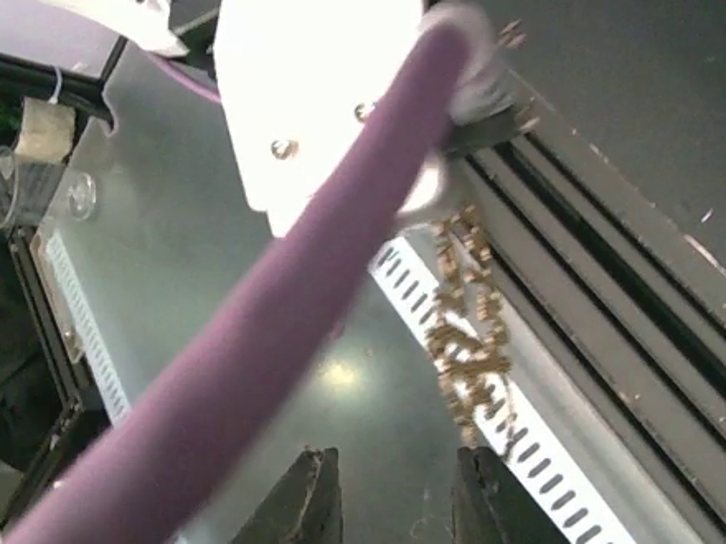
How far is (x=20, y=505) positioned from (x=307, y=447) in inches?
19.28

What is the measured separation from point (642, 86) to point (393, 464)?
290 millimetres

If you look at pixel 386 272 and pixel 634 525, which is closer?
pixel 634 525

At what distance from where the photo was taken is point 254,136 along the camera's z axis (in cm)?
13.9

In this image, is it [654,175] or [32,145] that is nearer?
[654,175]

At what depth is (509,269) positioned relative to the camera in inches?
15.96

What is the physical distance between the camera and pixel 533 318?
38.8 centimetres

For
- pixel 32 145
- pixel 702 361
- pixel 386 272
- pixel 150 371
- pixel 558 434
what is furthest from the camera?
pixel 32 145

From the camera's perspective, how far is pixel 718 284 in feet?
1.070

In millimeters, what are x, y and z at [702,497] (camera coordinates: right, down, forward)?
(175, 116, 329)

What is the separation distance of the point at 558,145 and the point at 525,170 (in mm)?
25

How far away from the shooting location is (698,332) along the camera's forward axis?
333 millimetres

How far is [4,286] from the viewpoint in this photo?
981mm

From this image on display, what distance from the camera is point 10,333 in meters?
0.967

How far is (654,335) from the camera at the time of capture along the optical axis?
34.5cm

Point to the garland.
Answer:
(477,338)

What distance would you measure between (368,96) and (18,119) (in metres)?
0.740

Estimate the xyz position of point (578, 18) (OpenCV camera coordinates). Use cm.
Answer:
(12.9, -15.1, 37.8)
